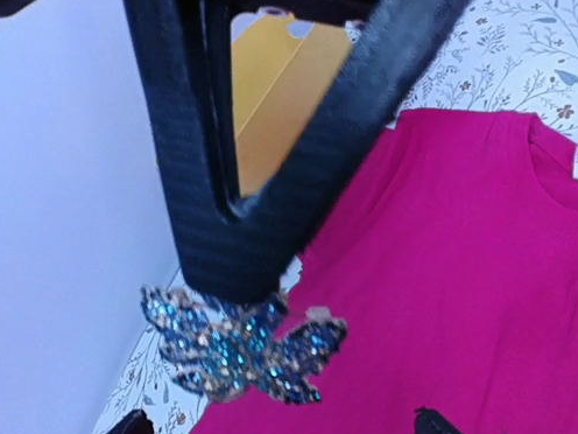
(1) Which one is closer up, the surface at [513, 244] or the surface at [438, 184]?
Solution: surface at [513, 244]
(2) Compute the norm of the vector from the surface at [204, 265] to the surface at [571, 205]. In metres, please. Leave out the unit.
Solution: 0.307
(3) Could you estimate how far the surface at [204, 265] is from the camera? In metres, please. Leave out the unit.
Solution: 0.068
(4) How far apart, point to point, are the surface at [191, 312] and the surface at [12, 343]? In metres, please. Leave out the unit.
Solution: 0.545
(5) Give me the range from the camera to the surface at [191, 312]. In metres, please. Leave out the unit.
Solution: 0.074
